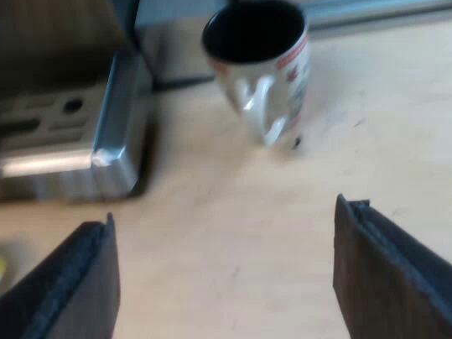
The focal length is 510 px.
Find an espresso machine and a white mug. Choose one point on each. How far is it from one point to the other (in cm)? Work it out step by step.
Espresso machine: pixel (31, 163), depth ≈ 42.5 cm
White mug: pixel (278, 87), depth ≈ 39.5 cm
Difference across the image ≈ 20.9 cm
Depth difference = 42.5 − 39.5 = 3.0 cm
Distance = √(difference across the image² + depth difference²) = √(20.9² + 3.0²) = 21.1 cm
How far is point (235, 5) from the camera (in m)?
0.419
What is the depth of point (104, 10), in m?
0.454
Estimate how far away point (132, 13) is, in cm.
49.5
